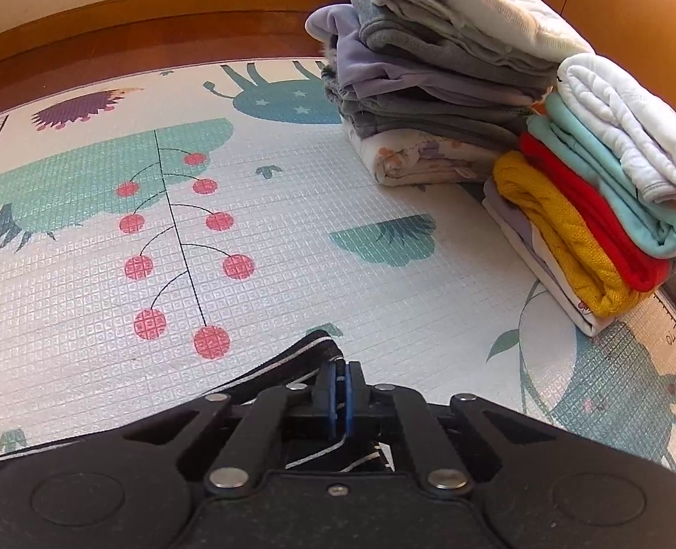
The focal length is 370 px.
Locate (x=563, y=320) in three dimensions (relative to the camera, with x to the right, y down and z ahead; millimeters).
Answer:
(208, 41, 294)

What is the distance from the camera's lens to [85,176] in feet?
1.013

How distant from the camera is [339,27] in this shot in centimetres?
28.4

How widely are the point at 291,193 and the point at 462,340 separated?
0.654 ft

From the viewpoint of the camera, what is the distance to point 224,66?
21.55 inches

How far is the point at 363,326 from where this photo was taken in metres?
0.255

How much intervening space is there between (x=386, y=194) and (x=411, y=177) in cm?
3.5

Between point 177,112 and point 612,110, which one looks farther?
point 177,112

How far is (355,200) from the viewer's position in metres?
0.347

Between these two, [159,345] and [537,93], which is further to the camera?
[537,93]

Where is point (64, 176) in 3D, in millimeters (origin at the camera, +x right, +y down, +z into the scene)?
(-291, -107, 305)

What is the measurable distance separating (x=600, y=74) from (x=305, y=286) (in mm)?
300

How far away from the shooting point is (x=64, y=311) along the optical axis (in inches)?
8.37

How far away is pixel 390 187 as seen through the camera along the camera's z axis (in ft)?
1.224

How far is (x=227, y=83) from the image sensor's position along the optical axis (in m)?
0.495

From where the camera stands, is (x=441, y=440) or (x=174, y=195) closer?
(x=441, y=440)

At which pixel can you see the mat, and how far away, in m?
[287,242], 0.294 m

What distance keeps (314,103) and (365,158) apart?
0.180m
